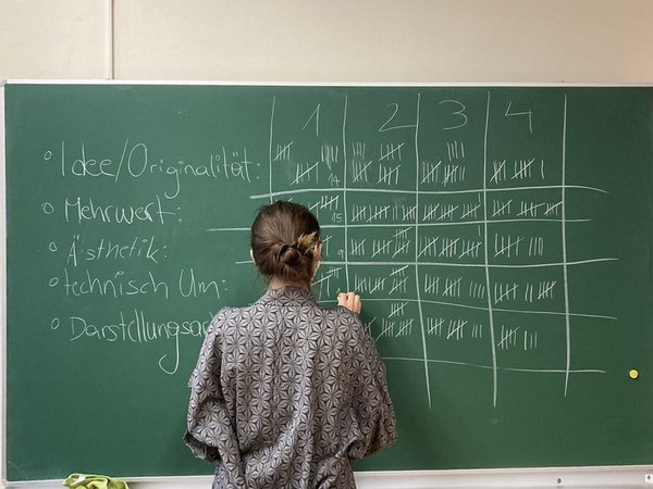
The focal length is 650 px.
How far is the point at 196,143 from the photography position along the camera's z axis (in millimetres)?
2471

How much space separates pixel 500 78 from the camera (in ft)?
8.42

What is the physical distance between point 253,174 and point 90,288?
0.74m

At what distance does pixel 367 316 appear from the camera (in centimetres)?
249

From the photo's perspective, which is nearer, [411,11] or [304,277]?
[304,277]

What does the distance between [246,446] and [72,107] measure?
1409 millimetres

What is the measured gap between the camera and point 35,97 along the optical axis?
96.8 inches

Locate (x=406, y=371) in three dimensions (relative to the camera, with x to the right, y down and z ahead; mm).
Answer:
(308, 487, 2483)

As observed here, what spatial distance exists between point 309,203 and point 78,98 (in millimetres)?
944

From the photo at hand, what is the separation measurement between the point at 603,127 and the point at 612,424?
116cm

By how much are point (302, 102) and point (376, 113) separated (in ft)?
0.94

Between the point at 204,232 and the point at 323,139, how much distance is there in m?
0.57

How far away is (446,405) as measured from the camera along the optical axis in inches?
97.6

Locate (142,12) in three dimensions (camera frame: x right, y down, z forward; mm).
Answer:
(-711, -897, 2539)

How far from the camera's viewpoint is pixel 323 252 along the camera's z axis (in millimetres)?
2479

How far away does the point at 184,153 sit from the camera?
247cm

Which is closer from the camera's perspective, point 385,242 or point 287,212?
point 287,212

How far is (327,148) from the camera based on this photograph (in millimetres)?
2481

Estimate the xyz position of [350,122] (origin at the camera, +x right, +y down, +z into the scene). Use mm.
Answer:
(94, -469, 2483)

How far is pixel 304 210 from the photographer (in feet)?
6.59

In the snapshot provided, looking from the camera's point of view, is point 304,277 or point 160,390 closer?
point 304,277
